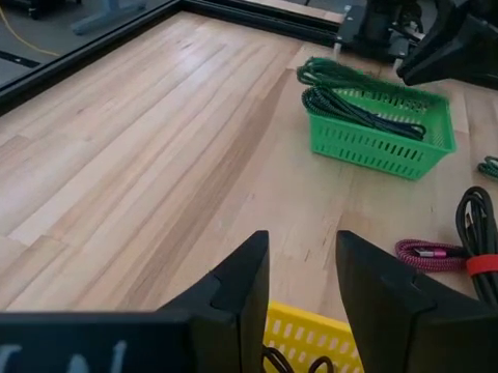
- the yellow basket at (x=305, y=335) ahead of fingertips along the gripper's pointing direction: 0.059 m.
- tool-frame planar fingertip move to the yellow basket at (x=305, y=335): Right by 0.008 m, down by 0.092 m.
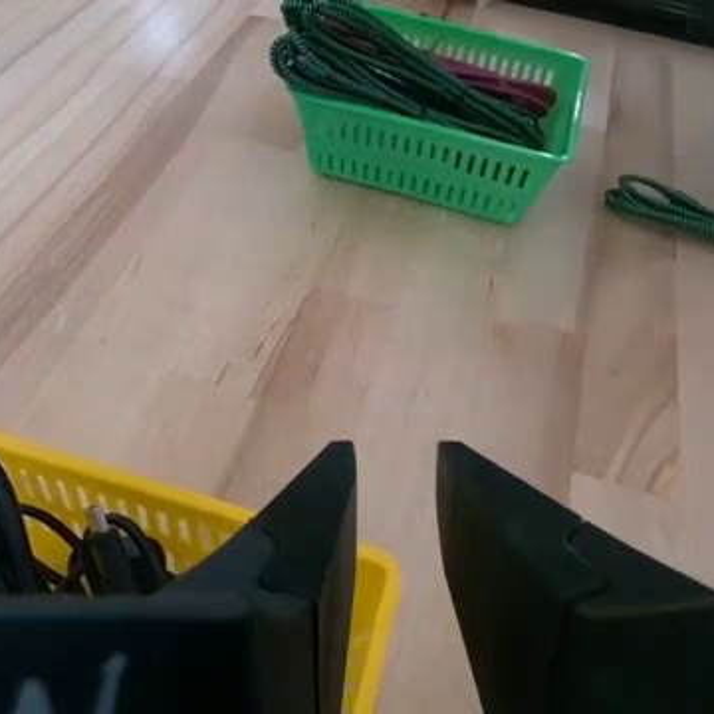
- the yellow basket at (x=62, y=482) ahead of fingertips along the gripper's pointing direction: 0.080 m.
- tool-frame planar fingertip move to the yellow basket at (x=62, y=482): Left by 0.099 m, down by 0.049 m.
